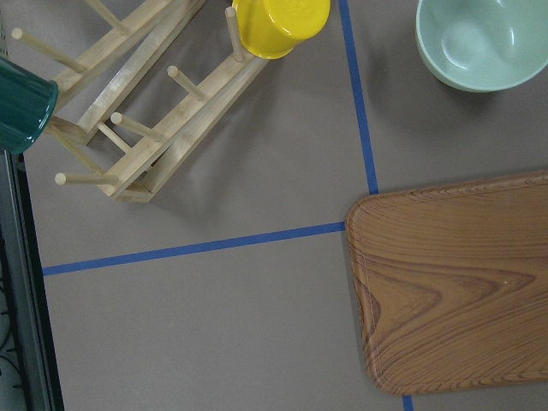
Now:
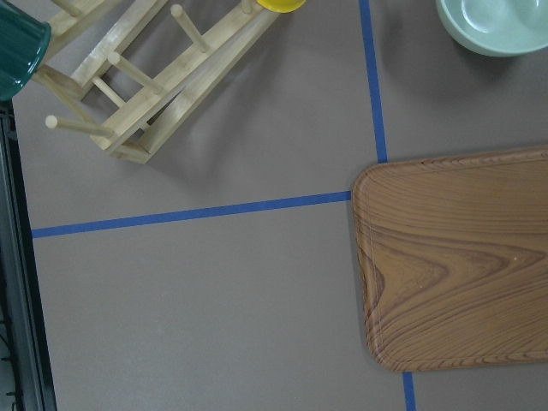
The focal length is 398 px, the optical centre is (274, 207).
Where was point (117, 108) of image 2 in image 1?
[121, 153]
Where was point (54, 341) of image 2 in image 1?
[66, 374]
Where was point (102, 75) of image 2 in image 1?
[106, 121]
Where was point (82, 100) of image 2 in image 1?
[88, 144]
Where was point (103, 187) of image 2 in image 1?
[109, 225]
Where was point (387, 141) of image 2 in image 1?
[377, 173]
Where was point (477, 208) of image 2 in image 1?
[466, 235]
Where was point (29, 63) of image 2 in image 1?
[39, 120]
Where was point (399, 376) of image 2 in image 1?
[399, 399]
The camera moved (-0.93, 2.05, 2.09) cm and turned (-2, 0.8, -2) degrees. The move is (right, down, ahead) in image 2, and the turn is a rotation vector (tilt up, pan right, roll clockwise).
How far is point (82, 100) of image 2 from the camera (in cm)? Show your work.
Match in image 1: (88, 144)
Lens distortion: small
With the camera's turn undone = (88, 144) rotated by (2, -0.8, 2) degrees = (83, 123)
Parallax in y = 123 - 100 = 23 px
Pixels from centre = 123 - 207 = -84 px
Depth = (focal length * move down - pixels from centre * move ahead) / parallax = (398 * 2.05 - (-84) * 2.09) / 23 = (815.9 - (-175.56)) / 23 = 991.46 / 23 = 43.1 cm
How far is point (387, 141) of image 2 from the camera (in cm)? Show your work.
Match in image 1: (377, 173)
Lens distortion: small
With the camera's turn undone = (377, 173) rotated by (2, -0.8, 2) degrees = (373, 163)
Parallax in y = 163 - 141 = 22 px
Pixels from centre = 163 - 207 = -44 px
Depth = (focal length * move down - pixels from centre * move ahead) / parallax = (398 * 2.05 - (-44) * 2.09) / 22 = (815.9 - (-91.96)) / 22 = 907.86 / 22 = 41.3 cm
